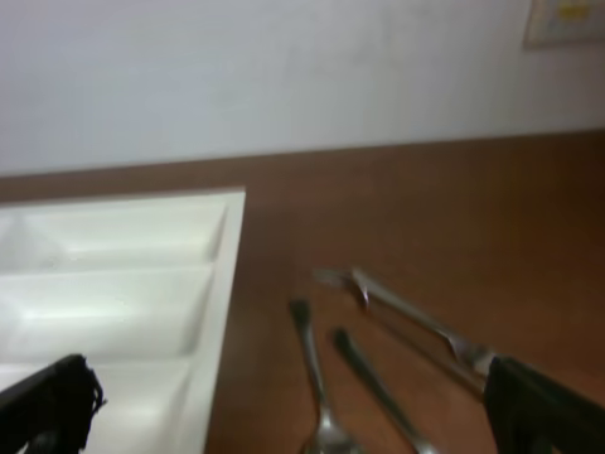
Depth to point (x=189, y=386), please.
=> approx. 261 millimeters
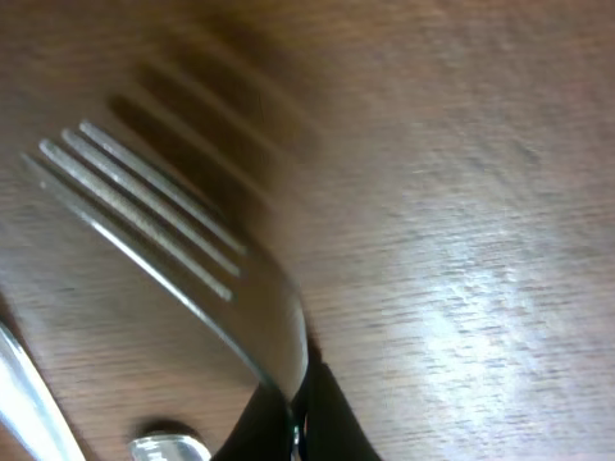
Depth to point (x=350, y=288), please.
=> approx. 88 millimeters
